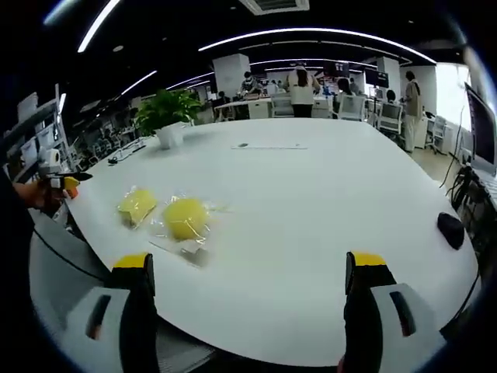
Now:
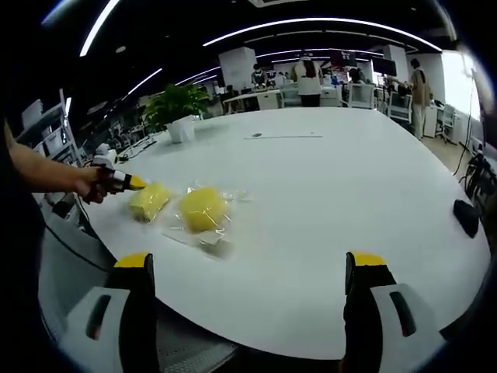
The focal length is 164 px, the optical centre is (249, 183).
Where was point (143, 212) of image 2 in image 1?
[129, 217]
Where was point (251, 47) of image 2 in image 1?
[245, 54]
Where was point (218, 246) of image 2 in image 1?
[198, 255]
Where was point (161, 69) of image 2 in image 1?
[156, 71]
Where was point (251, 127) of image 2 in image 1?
[239, 136]
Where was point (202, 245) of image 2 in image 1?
[183, 254]
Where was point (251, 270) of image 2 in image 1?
[230, 279]
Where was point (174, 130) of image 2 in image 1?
[163, 136]
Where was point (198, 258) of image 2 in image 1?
[180, 265]
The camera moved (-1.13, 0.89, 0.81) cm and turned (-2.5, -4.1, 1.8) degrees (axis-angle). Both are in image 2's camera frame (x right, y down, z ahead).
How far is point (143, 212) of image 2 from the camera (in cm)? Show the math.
In image 1: (129, 217)
Lens distortion: too large to triangulate
Depth ~ 31.7 cm
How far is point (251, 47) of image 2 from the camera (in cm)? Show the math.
In image 1: (245, 54)
Lens distortion: too large to triangulate
Depth ~ 447.0 cm
